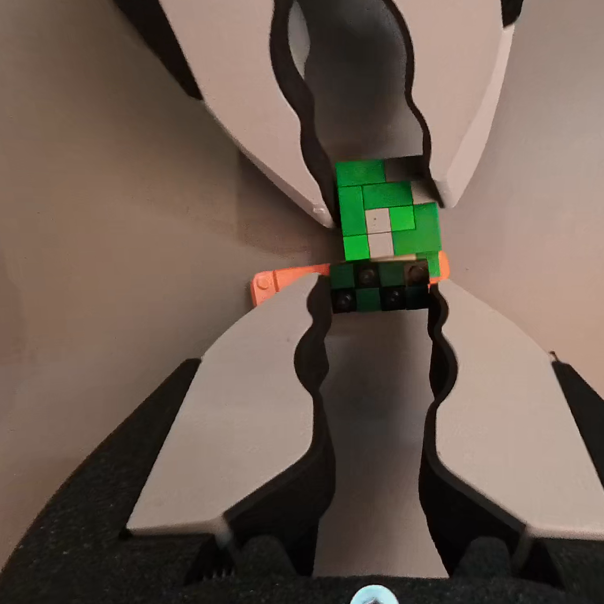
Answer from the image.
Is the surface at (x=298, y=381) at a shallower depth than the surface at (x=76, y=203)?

yes

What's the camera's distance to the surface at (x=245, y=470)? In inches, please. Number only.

2.8

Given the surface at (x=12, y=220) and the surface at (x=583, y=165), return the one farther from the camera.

surface at (x=12, y=220)

